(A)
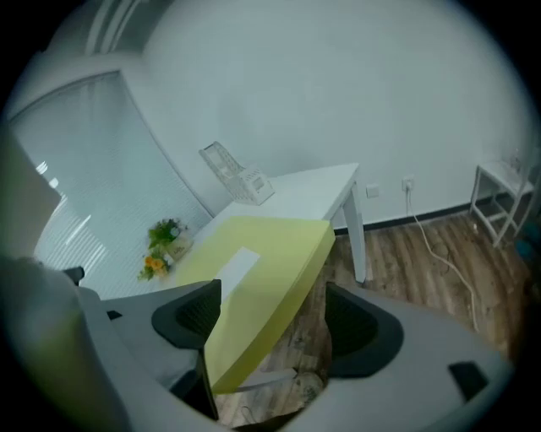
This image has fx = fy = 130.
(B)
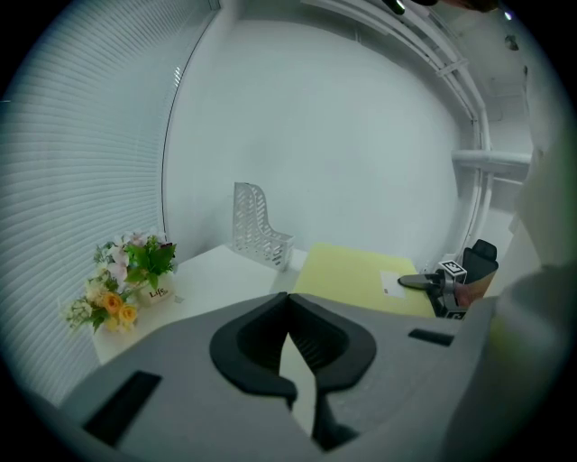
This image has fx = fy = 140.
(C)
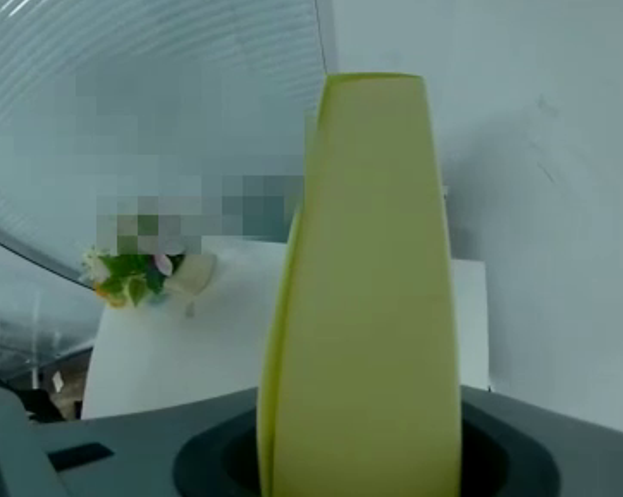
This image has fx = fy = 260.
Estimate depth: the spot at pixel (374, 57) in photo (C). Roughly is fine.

The spot at pixel (374, 57) in photo (C) sits about 19 inches away.

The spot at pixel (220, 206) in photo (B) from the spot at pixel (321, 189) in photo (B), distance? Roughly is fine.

Straight line: 28 inches.

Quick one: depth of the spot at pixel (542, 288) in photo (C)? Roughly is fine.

15 inches, roughly.

